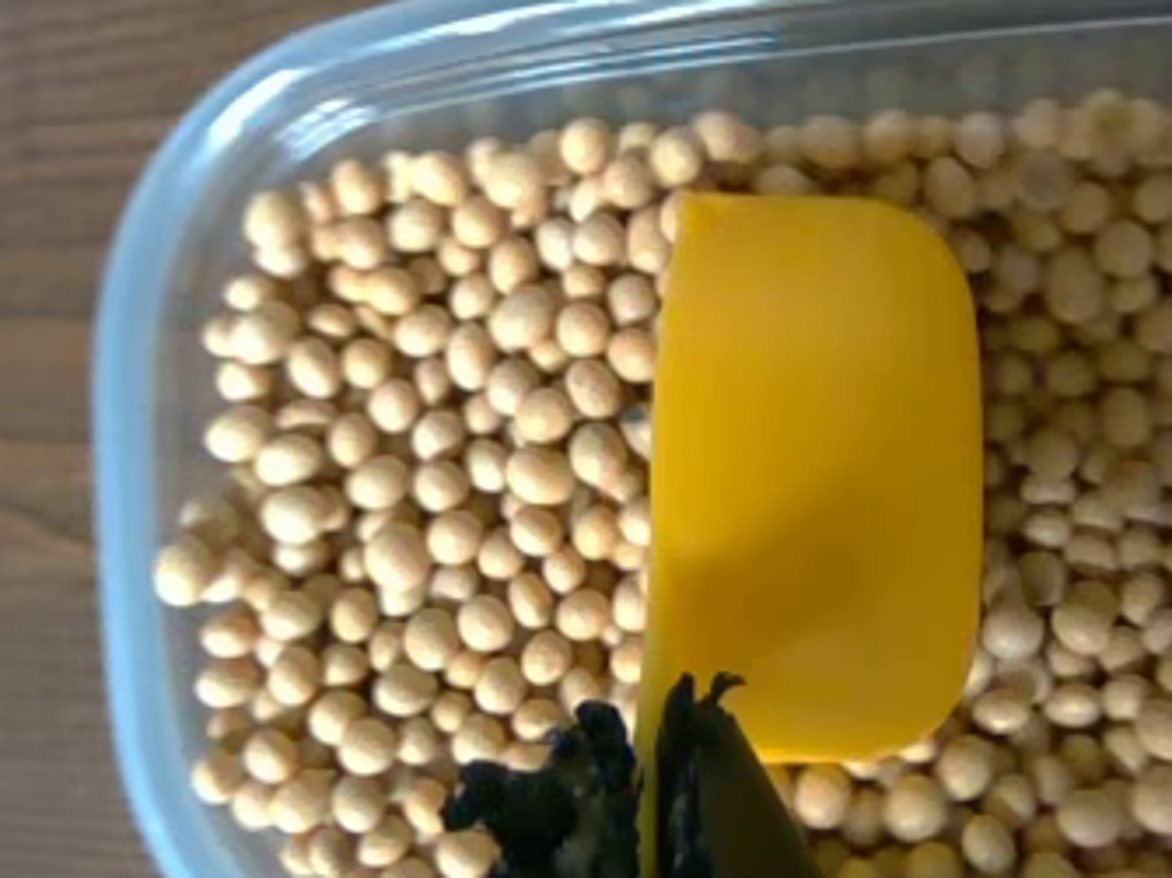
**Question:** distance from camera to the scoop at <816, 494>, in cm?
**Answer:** Depth: 11.0 centimeters.

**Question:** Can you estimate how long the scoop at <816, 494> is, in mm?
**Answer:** Looks like 58 millimeters.

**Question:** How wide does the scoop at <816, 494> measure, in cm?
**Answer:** Around 3.3 centimeters across.

